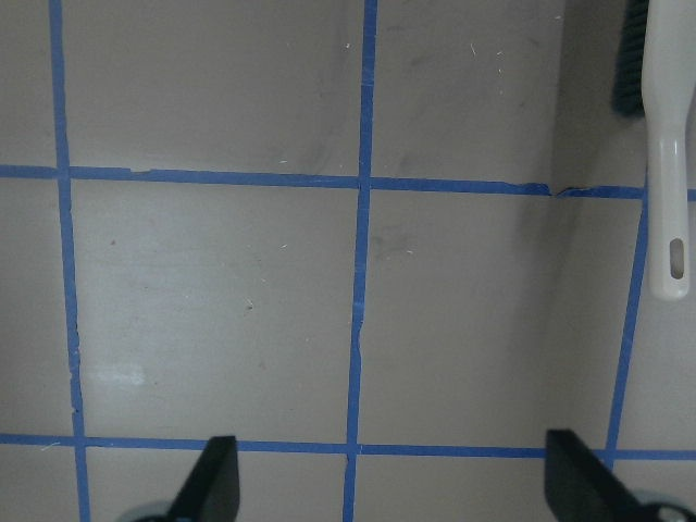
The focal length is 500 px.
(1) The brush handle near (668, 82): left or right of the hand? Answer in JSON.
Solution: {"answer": "right"}
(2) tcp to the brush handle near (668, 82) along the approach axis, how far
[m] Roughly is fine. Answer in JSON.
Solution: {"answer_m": 0.21}
